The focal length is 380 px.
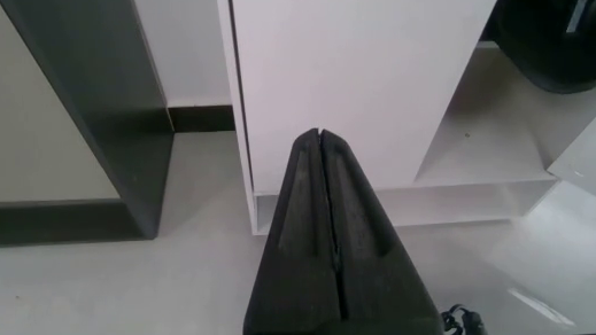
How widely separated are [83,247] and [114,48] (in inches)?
13.62

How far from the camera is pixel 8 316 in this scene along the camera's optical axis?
56.2 cm

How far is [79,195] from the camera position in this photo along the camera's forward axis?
52.1 cm

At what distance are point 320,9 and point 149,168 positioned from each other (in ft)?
1.400

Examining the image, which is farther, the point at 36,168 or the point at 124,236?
the point at 124,236

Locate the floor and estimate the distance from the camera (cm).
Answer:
[95, 290], 58.9 cm

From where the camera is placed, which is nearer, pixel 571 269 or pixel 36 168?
pixel 36 168

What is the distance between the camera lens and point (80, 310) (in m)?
0.571

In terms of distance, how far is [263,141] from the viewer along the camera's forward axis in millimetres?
464

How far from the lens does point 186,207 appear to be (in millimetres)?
684

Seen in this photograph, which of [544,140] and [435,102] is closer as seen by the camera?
[435,102]

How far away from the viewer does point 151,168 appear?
24.99 inches

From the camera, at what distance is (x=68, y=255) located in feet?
2.034

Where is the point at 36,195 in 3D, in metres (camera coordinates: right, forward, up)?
(-0.367, 0.512, -0.040)

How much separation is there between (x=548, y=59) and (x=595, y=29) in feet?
0.175

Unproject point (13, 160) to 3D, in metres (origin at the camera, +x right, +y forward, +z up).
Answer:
(-0.356, 0.453, 0.009)

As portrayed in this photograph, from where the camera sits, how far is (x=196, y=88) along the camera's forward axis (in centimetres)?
71.7

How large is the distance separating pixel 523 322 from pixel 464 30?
1.541 ft
